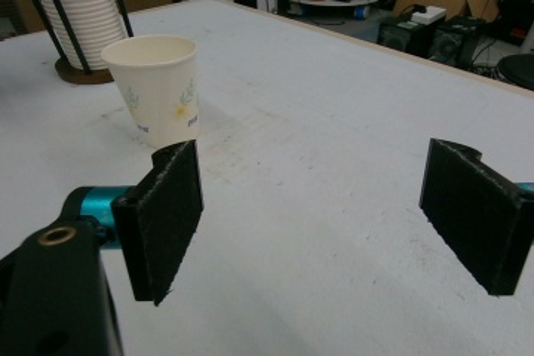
In the real world, the longest dimension of the paper cup at x=157, y=109 is about 9.6 cm.
The estimated width of the paper cup at x=157, y=109 is 5.9 cm.
Relative to the camera, the paper cup at x=157, y=109 sits at a depth of 26.2 cm.
